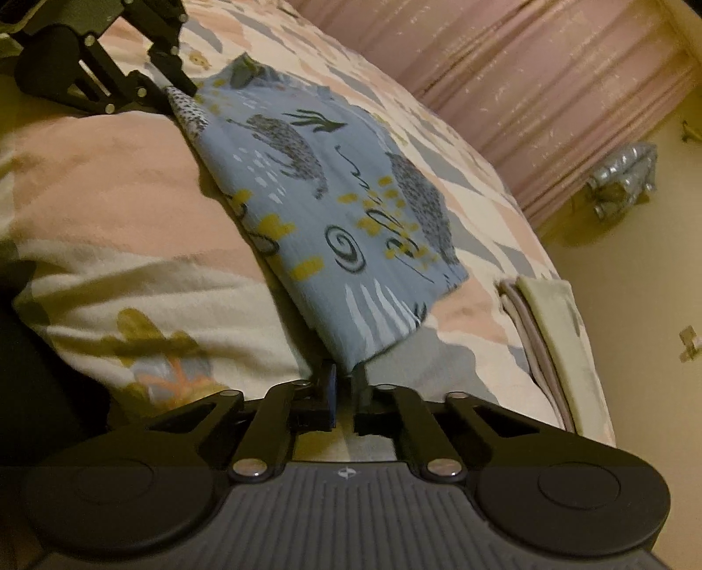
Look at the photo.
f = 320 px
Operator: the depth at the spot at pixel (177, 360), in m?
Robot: 0.122 meters or so.
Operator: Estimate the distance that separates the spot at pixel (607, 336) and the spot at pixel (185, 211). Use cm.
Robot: Somewhere around 218.0 centimeters.
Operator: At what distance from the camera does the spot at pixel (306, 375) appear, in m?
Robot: About 0.144 meters from the camera.
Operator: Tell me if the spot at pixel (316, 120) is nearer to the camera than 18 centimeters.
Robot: Nope.
